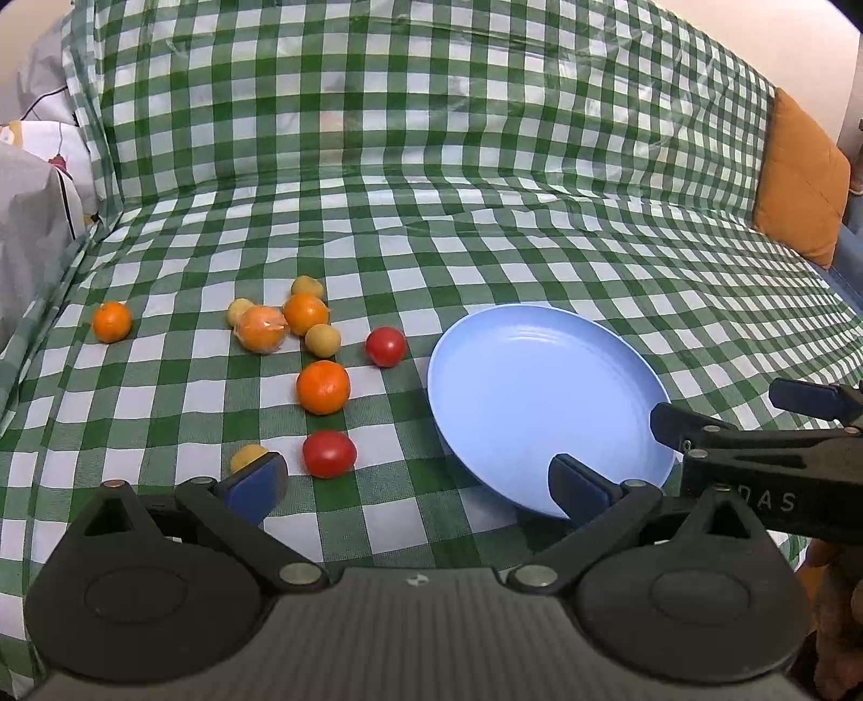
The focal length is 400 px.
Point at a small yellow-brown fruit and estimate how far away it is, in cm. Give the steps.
Position in the image: (322, 339)
Endpoints: (313, 354), (331, 326)
Apparent span = sqrt((331 - 313)**2 + (354 - 326)**2) = 33 px
True span ~ 2.7 cm
Distance = focal length * true span / apparent span = 400 * 2.7 / 33 = 32.7 cm
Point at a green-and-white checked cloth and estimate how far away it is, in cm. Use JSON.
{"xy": [436, 159], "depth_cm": 56.9}
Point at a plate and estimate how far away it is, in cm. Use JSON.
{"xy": [526, 383], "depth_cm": 31.6}
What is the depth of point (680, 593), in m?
0.047
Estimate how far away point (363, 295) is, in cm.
37.5
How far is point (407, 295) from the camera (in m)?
0.380
